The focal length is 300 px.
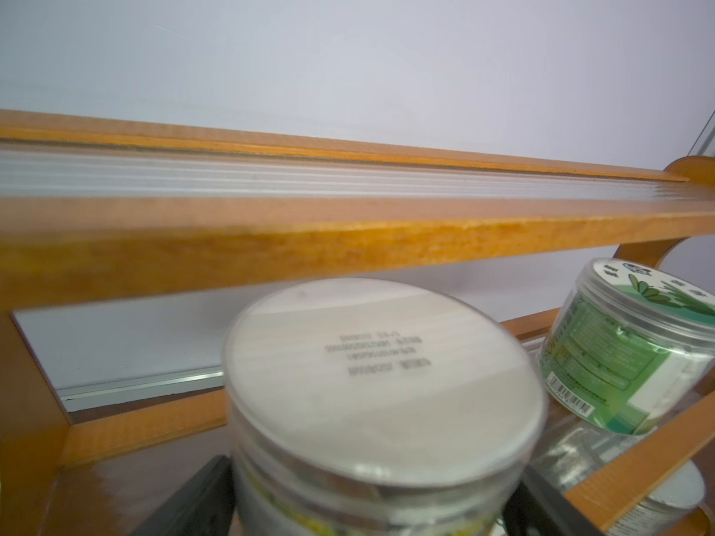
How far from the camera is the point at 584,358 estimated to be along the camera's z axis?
19.3 cm

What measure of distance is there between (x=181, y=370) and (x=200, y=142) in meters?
0.374

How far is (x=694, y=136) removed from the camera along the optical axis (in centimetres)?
50.5

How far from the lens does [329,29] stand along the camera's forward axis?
0.290 m

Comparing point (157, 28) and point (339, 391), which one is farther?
point (157, 28)

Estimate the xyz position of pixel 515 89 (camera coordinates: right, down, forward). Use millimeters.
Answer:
(189, -198, 372)

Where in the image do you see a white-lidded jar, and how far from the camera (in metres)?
[379, 385], 0.076 metres

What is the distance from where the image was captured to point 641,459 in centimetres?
17.2

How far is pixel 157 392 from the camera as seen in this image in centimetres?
36.8

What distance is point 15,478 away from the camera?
0.111 m

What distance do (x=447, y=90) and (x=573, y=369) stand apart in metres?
0.293

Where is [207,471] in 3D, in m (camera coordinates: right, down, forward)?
(-0.042, 0.054, 0.082)

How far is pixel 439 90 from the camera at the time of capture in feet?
1.129

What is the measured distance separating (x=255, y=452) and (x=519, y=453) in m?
0.061

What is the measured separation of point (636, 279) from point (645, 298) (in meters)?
0.026

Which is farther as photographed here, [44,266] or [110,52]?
[110,52]

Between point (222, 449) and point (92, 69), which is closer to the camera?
point (222, 449)

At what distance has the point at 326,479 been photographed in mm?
61
